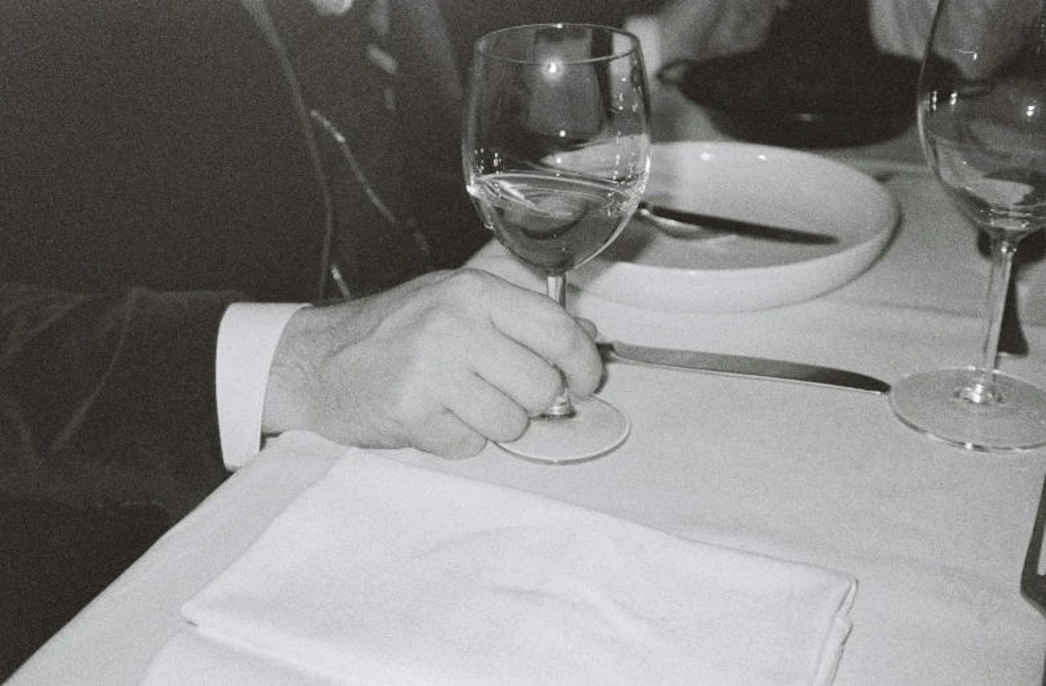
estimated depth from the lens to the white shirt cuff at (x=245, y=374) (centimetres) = 67
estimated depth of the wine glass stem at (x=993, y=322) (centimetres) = 63
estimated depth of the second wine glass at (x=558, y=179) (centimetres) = 61
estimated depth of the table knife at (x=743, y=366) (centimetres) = 66
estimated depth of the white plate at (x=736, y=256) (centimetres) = 78
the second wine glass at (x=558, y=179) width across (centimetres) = 8
